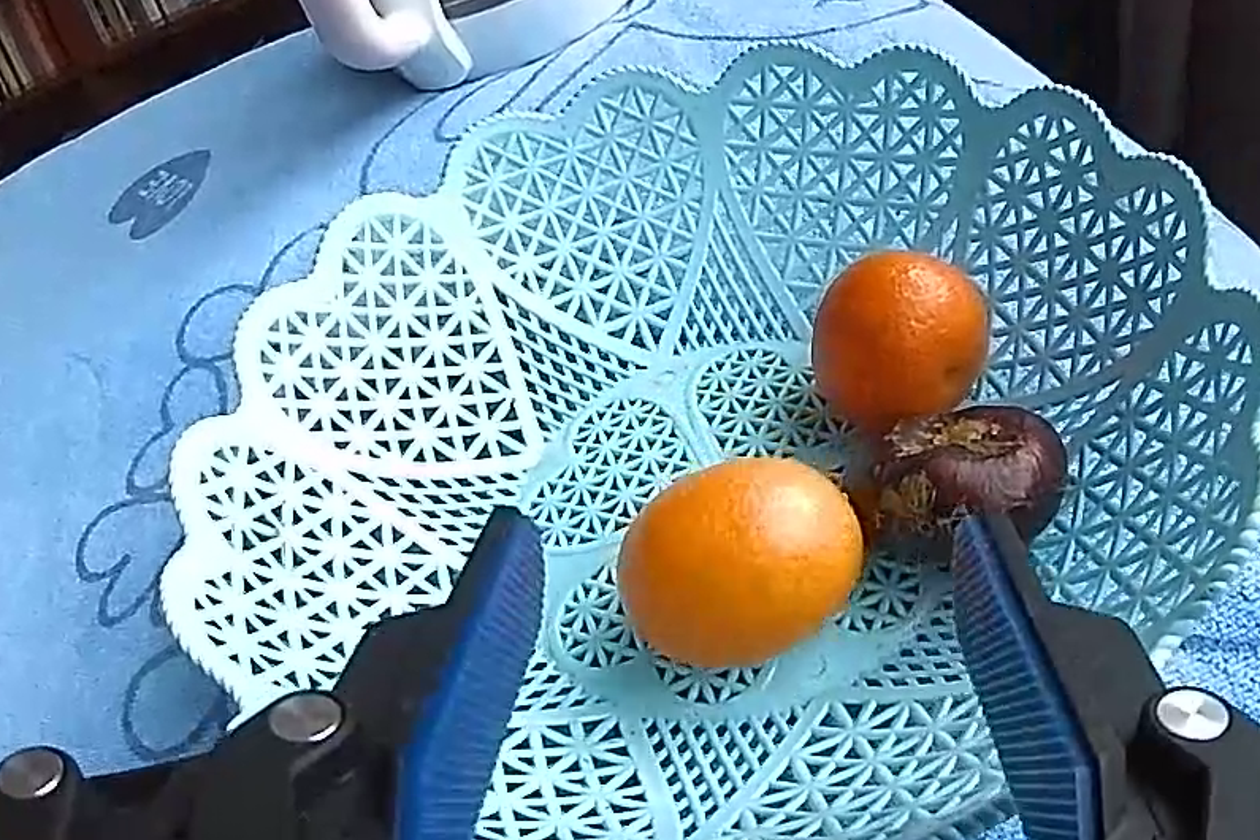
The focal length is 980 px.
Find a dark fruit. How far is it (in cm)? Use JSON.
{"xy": [929, 474], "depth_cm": 16.6}
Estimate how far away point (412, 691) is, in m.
0.08
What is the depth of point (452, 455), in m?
0.23
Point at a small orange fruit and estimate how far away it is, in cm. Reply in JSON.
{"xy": [736, 560], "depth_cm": 15.4}
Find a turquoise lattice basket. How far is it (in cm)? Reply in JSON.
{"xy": [577, 324], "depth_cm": 25.5}
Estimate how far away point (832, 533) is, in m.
0.16
